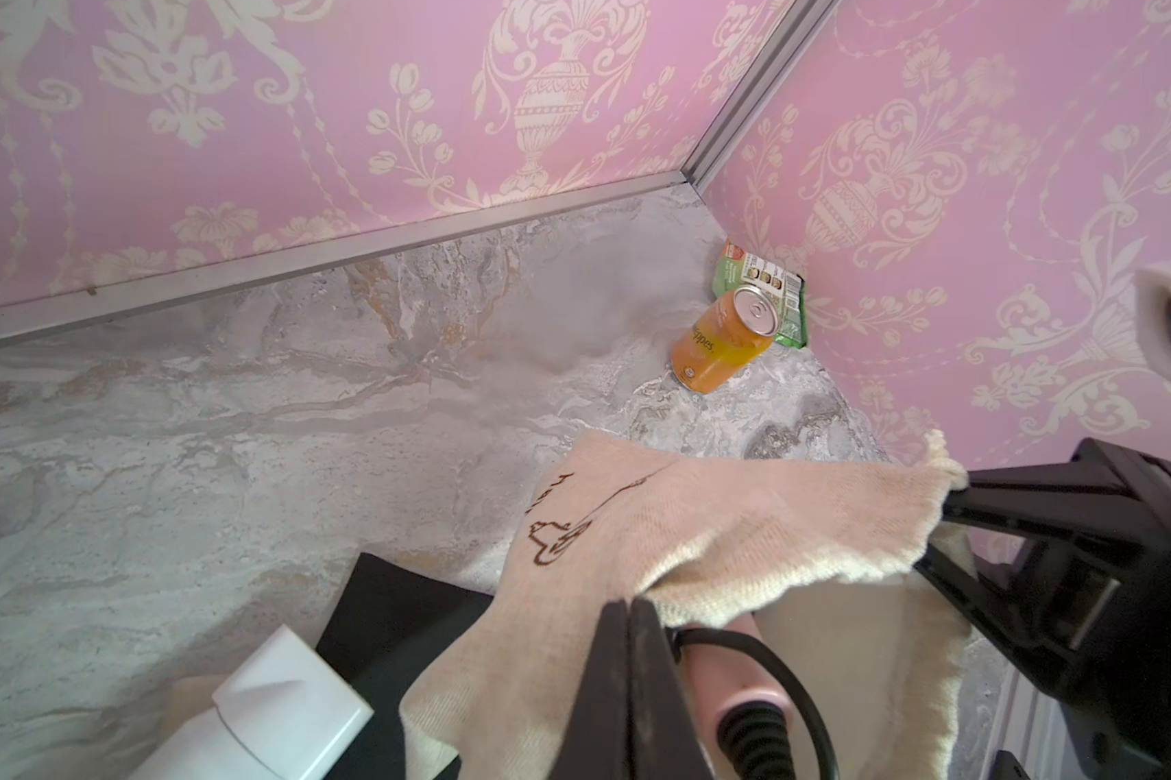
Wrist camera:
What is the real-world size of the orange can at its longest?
around 119 mm

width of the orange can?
around 62 mm

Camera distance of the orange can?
around 429 mm

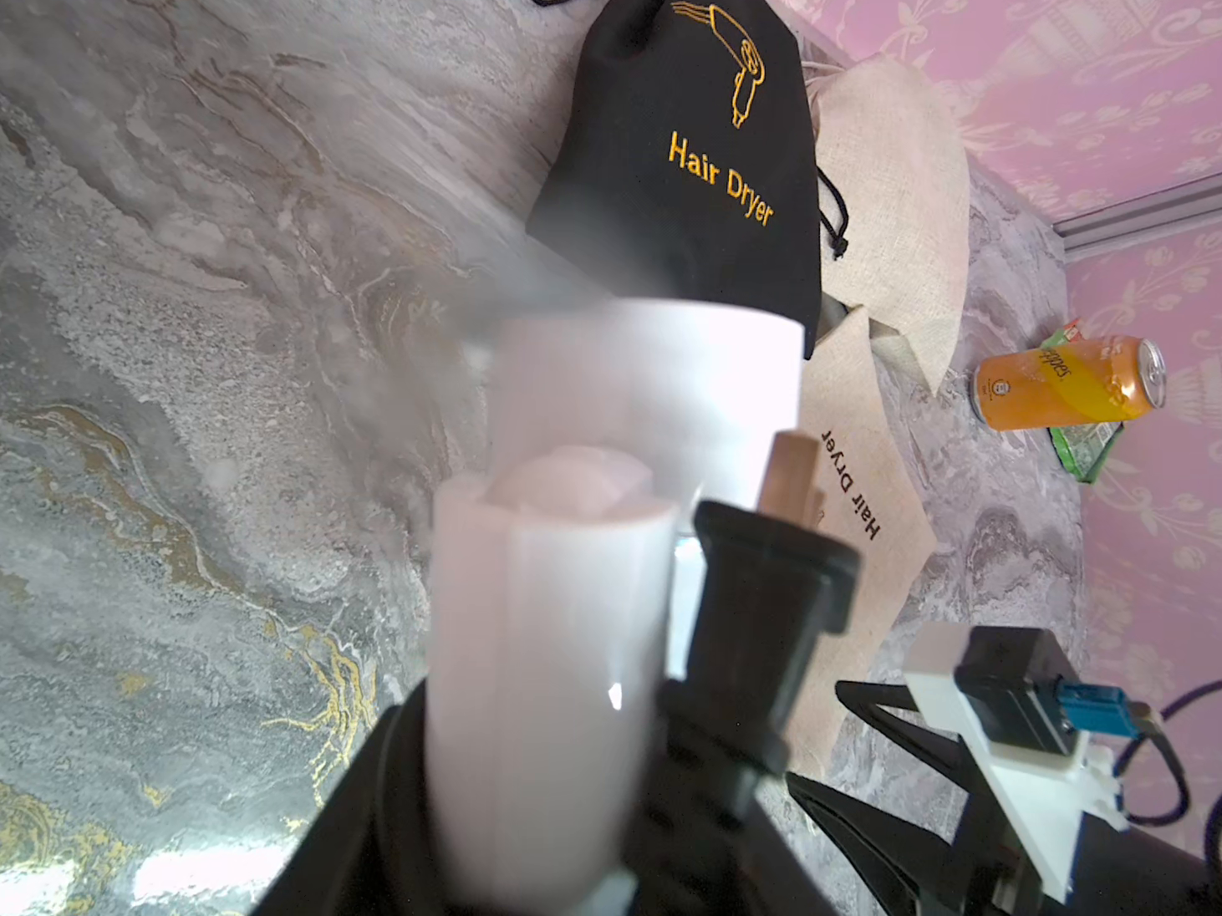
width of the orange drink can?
around 64 mm

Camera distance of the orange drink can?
around 455 mm

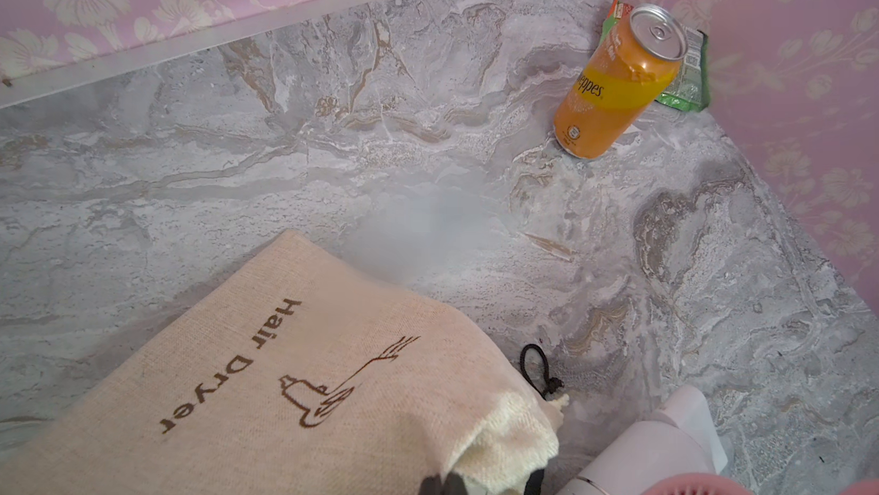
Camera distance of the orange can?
around 282 mm

